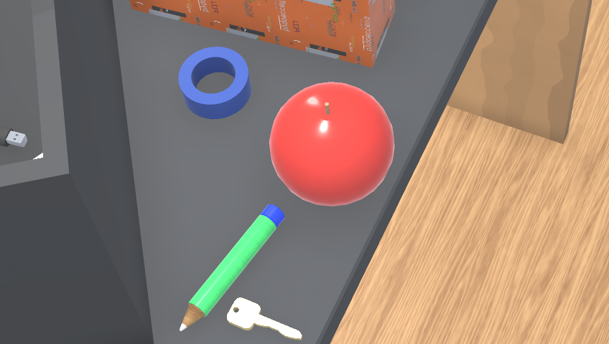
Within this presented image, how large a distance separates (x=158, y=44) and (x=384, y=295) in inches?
28.34

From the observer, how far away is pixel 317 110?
2.580ft

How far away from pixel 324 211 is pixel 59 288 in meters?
0.20

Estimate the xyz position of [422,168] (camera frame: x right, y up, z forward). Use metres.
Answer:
(0.159, 0.004, 1.650)

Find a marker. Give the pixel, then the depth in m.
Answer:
(233, 264), 0.805 m

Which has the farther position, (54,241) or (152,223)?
(152,223)

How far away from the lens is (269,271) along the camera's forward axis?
81.6 centimetres

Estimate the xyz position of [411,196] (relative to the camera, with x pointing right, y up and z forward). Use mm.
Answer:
(141, -33, 1630)

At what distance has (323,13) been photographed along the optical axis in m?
0.86

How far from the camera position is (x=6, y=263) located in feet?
2.20

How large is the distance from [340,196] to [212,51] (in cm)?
16.6

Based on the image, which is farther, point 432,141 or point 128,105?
point 432,141

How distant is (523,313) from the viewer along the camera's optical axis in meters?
1.53

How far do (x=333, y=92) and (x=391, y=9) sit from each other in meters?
0.13

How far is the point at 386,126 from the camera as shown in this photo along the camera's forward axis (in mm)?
799

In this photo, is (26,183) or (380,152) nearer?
(26,183)

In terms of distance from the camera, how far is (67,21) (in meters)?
0.70

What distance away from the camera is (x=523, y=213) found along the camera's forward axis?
5.258 feet
